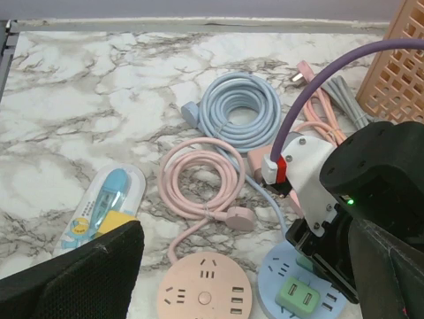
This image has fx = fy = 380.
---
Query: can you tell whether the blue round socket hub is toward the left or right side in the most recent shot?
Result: right
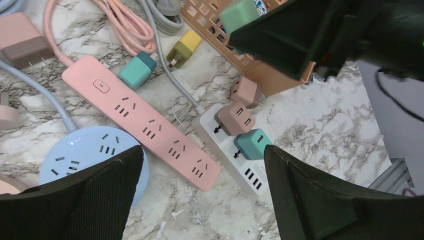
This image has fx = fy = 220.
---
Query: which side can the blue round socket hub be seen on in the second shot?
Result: left
